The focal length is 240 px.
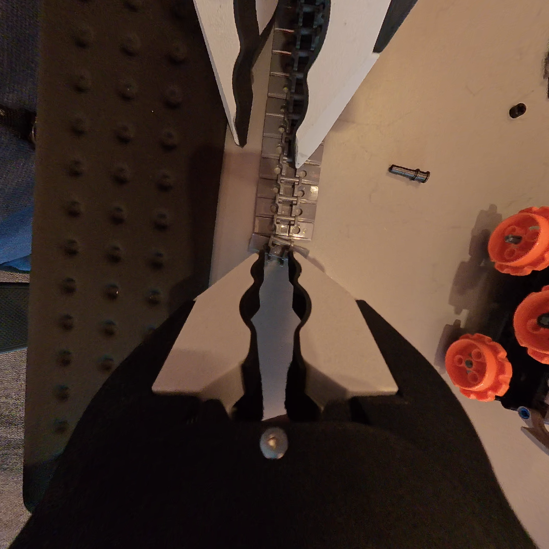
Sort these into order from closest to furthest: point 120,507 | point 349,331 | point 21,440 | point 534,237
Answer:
point 120,507 < point 349,331 < point 534,237 < point 21,440

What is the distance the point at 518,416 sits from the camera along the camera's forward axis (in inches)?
6.98

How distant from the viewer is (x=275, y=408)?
0.557 feet

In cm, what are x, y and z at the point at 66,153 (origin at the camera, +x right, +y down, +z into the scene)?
(-11.1, -6.5, 13.1)

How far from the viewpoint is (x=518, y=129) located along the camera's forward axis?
15.8cm

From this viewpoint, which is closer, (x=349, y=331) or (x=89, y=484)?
(x=89, y=484)

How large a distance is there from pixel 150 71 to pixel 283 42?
80 millimetres

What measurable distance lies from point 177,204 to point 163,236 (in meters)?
0.02

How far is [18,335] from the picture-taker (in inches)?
11.73

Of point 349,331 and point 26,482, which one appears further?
point 26,482

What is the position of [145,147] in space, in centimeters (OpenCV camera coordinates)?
(-6.9, -6.9, 13.2)

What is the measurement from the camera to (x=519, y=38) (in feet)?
0.50

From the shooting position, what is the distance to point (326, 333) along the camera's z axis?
0.262ft

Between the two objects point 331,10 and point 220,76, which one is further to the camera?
point 220,76

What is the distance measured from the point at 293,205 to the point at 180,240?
0.07 meters

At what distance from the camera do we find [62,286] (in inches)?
5.40

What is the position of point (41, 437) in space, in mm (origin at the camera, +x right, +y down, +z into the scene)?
(-138, 97, 144)

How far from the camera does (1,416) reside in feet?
3.11

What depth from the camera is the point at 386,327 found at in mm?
82

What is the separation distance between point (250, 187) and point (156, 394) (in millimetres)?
129

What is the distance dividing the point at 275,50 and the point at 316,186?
0.274 ft

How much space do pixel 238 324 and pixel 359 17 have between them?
11.1 centimetres

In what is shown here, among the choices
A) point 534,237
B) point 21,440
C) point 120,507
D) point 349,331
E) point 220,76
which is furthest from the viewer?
point 21,440
